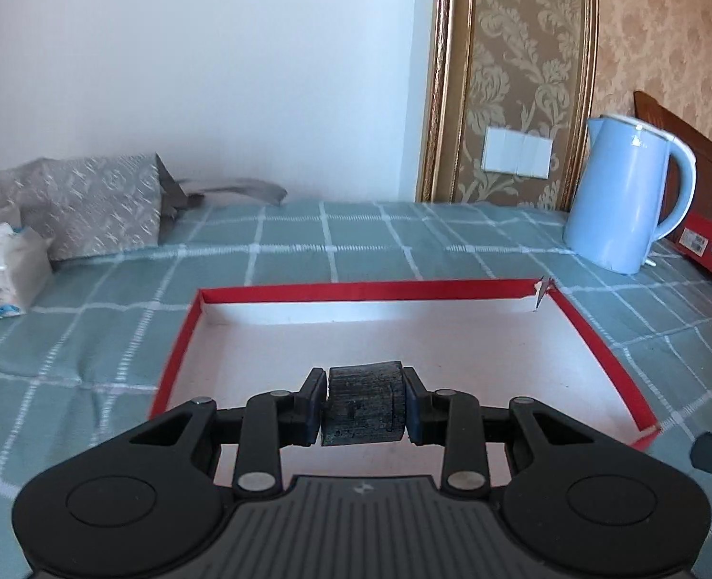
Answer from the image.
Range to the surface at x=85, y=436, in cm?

The surface at x=85, y=436 sits about 17.3 cm away.

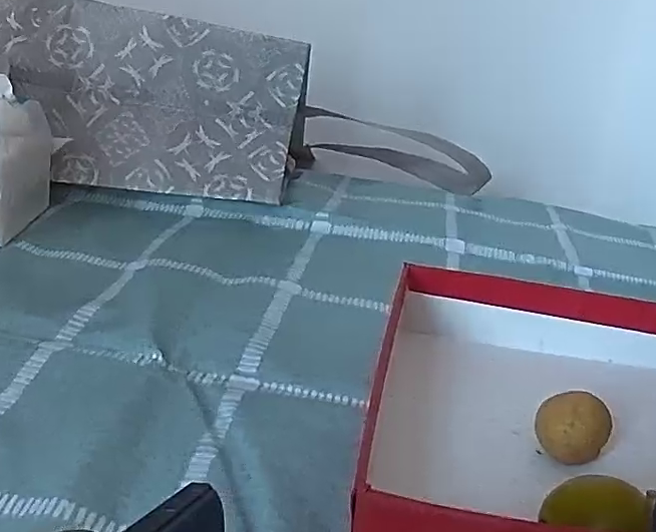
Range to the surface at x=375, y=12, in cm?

The surface at x=375, y=12 sits about 77.3 cm away.

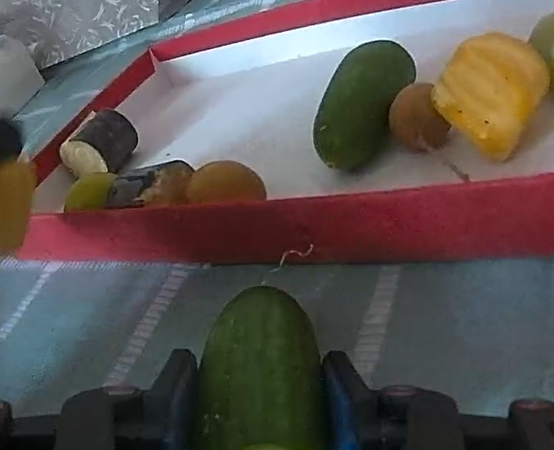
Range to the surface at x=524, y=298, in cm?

The surface at x=524, y=298 sits about 16.9 cm away.

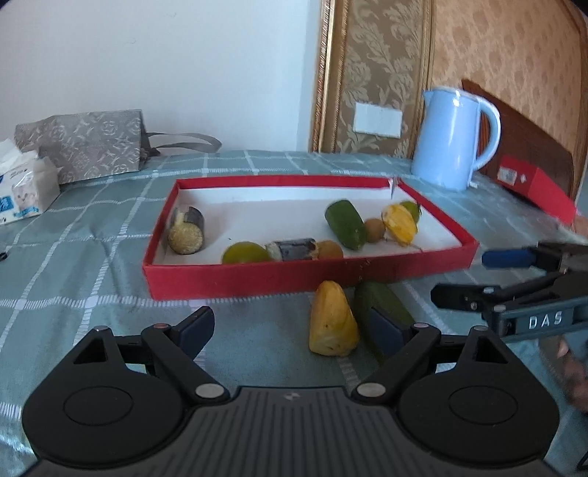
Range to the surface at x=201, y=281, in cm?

The surface at x=201, y=281 sits about 18.4 cm away.

